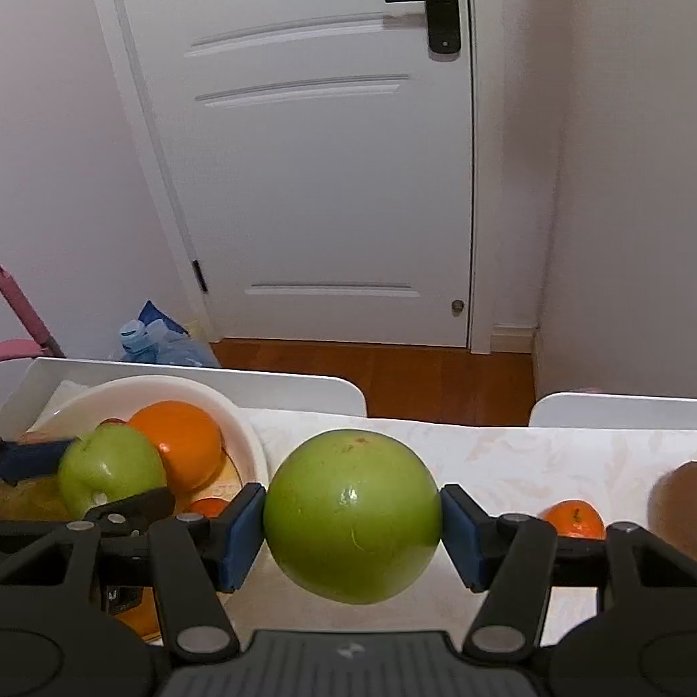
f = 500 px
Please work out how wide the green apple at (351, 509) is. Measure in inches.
Around 1.8 inches.

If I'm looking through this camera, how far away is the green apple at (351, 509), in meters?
Around 0.114 meters.

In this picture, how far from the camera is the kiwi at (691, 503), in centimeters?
Around 21.7 centimeters.

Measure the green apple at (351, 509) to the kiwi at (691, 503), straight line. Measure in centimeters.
Around 21.4 centimeters.

